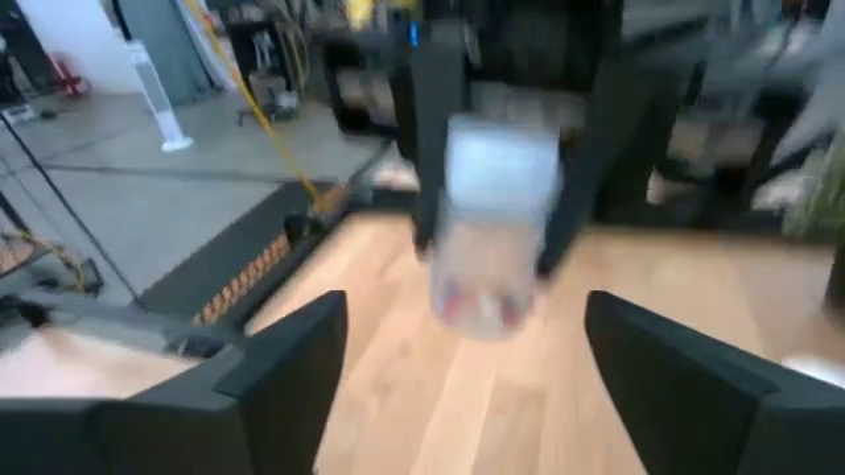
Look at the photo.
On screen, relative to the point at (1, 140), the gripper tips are lower.
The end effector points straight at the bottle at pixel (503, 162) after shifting 0.4 in to the right and 1.4 in up.
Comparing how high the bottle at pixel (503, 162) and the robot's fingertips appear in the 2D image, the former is higher.
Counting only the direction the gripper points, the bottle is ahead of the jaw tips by 0.7 in.
